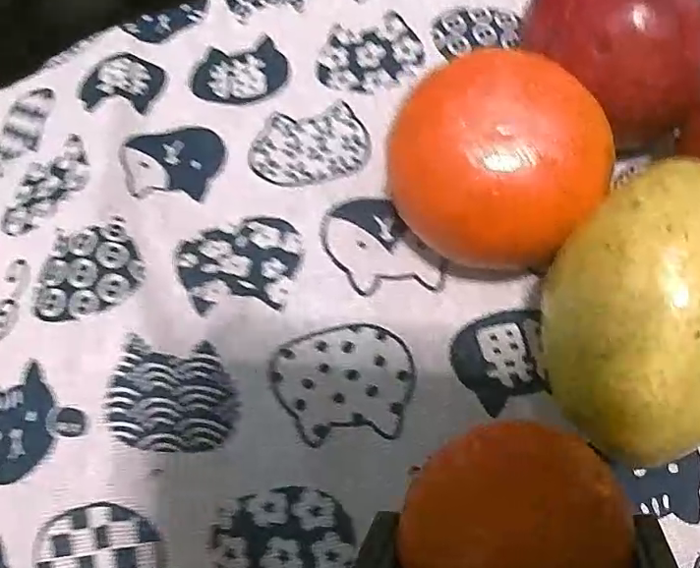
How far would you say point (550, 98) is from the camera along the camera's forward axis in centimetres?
15.0

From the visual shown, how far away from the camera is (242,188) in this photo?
0.204m

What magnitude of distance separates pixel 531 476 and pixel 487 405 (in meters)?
0.077

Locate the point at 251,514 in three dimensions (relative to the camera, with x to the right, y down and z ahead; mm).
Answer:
(-29, 60, 152)

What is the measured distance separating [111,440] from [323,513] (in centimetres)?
6.2

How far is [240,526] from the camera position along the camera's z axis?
15.0 cm

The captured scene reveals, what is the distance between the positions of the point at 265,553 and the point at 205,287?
0.080 meters

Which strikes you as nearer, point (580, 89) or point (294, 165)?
point (580, 89)

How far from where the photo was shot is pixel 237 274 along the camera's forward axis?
0.189 metres

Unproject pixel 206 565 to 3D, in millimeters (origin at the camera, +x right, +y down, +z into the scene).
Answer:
(-40, 69, 140)

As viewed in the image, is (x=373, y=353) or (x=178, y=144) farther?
(x=178, y=144)

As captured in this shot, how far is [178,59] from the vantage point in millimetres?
230

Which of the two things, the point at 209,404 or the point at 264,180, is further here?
the point at 264,180

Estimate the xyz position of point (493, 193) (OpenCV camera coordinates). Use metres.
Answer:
(0.036, -0.024, 0.151)

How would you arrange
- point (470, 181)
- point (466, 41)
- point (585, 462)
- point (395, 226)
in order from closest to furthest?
point (585, 462) → point (470, 181) → point (395, 226) → point (466, 41)

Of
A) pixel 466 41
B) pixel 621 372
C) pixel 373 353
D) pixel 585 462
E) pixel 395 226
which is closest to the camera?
pixel 585 462

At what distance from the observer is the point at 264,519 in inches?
5.96

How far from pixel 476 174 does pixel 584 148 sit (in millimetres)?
30

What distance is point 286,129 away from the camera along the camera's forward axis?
0.215 meters

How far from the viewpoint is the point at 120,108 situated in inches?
8.34

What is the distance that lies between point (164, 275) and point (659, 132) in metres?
0.166

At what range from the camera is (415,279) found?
187 mm

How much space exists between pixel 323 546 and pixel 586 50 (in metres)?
0.162
